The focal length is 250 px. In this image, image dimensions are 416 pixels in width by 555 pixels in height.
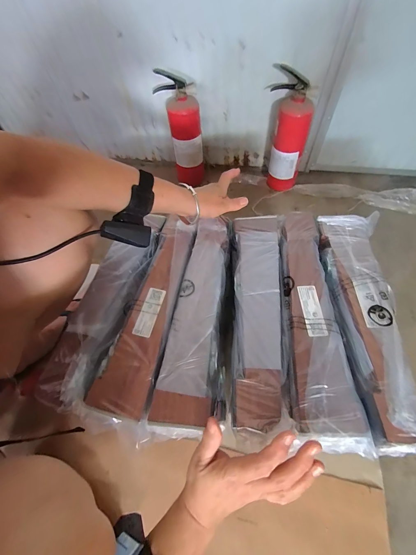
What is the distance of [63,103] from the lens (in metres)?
0.977

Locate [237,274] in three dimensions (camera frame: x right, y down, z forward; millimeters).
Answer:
(50, -5, 426)

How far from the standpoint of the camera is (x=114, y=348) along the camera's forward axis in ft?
1.235

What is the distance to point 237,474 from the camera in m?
0.266

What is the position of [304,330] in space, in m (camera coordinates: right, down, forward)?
(0.139, 0.076, 0.366)

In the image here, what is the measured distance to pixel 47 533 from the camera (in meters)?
0.169

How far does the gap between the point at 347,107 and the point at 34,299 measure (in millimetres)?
1058

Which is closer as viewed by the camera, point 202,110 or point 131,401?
point 131,401

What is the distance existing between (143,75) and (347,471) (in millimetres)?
1221

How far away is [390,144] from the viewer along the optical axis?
88.2 centimetres

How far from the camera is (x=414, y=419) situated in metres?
0.297

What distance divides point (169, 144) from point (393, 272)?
919 millimetres

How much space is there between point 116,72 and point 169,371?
3.391 ft

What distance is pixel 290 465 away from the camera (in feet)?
0.850

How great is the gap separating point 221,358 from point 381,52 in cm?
96.1

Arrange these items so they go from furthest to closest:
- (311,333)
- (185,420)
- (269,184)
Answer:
1. (269,184)
2. (311,333)
3. (185,420)

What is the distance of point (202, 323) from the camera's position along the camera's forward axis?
38.0cm

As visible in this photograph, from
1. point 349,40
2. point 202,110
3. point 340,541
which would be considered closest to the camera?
point 340,541

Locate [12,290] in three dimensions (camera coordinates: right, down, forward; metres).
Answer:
(-0.253, 0.017, 0.327)

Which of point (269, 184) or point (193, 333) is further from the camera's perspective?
point (269, 184)

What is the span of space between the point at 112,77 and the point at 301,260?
0.969 metres

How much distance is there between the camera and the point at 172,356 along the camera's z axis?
1.181 feet
